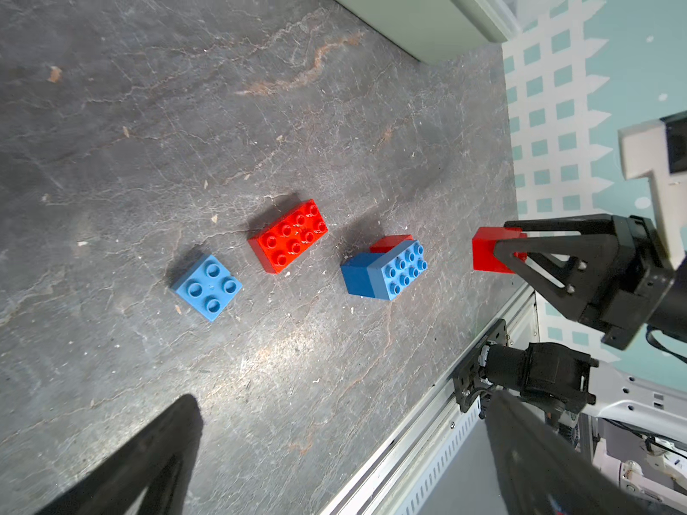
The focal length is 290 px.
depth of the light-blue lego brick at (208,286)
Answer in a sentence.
As far as I can tell, the light-blue lego brick at (208,286) is 195mm from the camera.
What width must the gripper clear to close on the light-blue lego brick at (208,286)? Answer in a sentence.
The breadth of the light-blue lego brick at (208,286) is about 33mm.
